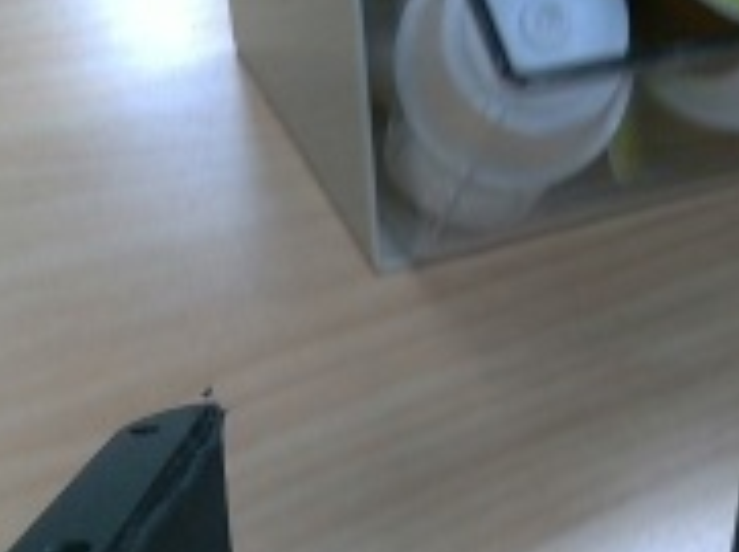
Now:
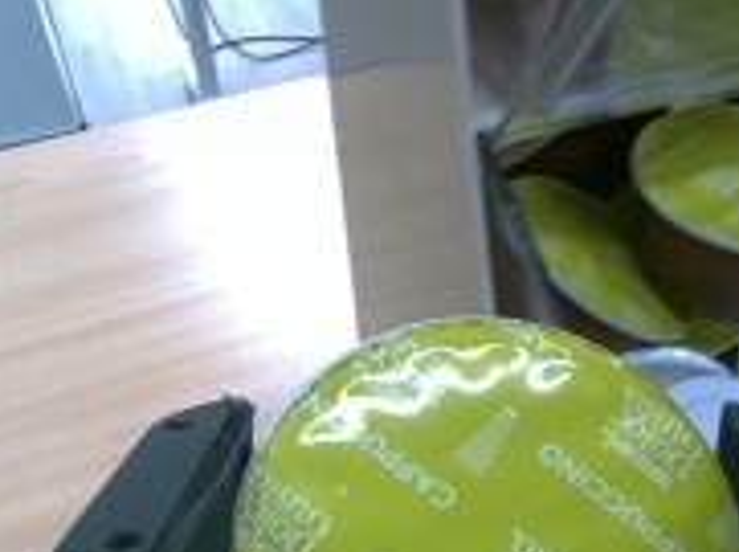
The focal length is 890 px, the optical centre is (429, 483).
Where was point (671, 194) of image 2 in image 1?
out of view
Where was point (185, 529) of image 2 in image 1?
on the gripper
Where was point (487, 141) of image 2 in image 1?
out of view
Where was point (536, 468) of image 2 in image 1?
moved
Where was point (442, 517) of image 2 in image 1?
out of view
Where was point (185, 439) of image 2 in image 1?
on the gripper
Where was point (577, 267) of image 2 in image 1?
out of view
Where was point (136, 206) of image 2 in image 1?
out of view
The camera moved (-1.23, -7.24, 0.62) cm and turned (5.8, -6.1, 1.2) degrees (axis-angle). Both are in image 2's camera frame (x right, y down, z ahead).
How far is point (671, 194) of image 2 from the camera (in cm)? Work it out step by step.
Match in image 1: out of view, so can't triangulate
Depth by eye ≈ 18.2 cm
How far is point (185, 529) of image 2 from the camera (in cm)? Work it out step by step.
Match in image 1: it moves with the camera, so can't triangulate
Depth by eye ≈ 7.5 cm
